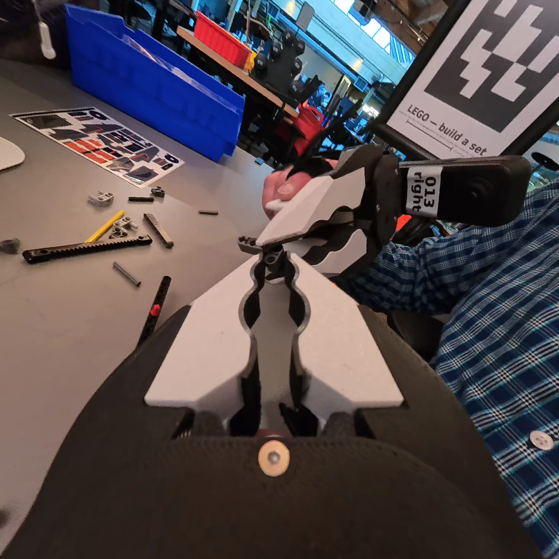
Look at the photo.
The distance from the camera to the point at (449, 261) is 38.2cm.
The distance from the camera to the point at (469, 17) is 40.5cm.
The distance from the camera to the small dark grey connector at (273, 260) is 14.2cm.
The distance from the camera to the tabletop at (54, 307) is 18.4cm.
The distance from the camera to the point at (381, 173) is 19.7cm.
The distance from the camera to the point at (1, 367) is 14.8cm.
